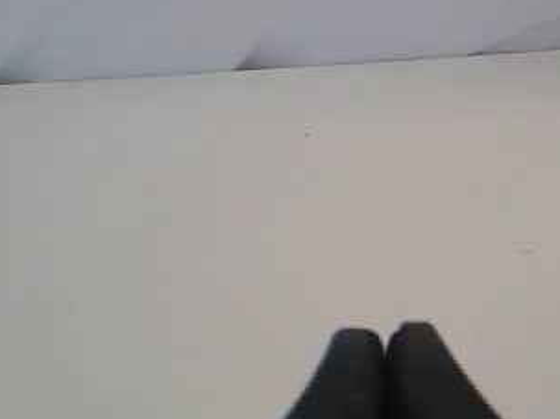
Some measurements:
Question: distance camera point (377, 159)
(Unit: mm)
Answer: 575 mm

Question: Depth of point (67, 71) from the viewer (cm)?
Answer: 69.9 cm

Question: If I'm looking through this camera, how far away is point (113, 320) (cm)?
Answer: 46.8 cm

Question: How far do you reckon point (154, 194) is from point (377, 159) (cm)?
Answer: 14.0 cm

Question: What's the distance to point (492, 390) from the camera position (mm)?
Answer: 397 mm

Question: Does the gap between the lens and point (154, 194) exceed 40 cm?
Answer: yep

